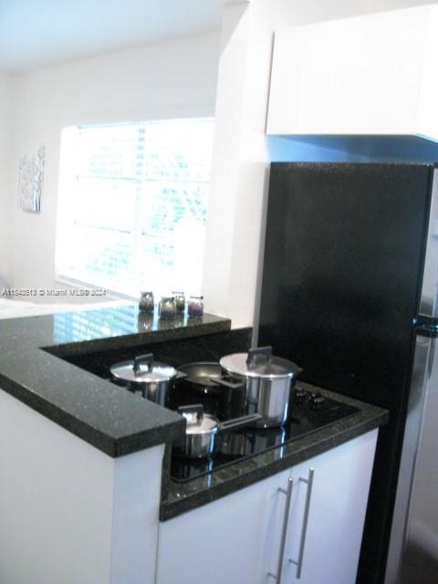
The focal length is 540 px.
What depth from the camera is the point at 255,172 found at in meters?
1.90

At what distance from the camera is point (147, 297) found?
75.5 inches

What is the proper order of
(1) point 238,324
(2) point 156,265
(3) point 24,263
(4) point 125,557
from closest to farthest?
(4) point 125,557 < (1) point 238,324 < (2) point 156,265 < (3) point 24,263

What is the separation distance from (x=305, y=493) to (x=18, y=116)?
4811mm

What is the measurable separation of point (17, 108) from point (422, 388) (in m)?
4.78

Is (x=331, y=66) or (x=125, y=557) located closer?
(x=125, y=557)

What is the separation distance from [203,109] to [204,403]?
7.42 ft

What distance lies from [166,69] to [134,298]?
159 cm

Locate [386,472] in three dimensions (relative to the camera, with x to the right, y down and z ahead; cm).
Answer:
(54, 58, 174)

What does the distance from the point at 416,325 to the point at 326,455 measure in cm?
47

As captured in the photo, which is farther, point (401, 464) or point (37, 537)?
point (401, 464)

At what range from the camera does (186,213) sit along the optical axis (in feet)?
12.2

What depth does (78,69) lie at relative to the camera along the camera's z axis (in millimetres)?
4328

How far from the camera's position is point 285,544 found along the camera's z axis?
1.42 meters

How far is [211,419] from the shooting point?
134 centimetres

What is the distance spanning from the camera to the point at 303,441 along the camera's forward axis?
1.44 m

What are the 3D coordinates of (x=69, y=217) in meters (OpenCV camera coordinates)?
(-1.30, -0.65, 4.70)

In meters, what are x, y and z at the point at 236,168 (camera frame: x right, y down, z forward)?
(0.06, -0.42, 1.83)

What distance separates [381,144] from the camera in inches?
79.2

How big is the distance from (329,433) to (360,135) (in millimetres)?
914

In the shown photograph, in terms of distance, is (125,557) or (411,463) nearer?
(125,557)

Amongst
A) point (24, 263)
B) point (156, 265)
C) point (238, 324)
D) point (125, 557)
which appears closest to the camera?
point (125, 557)

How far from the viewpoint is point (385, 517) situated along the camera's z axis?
1.74m
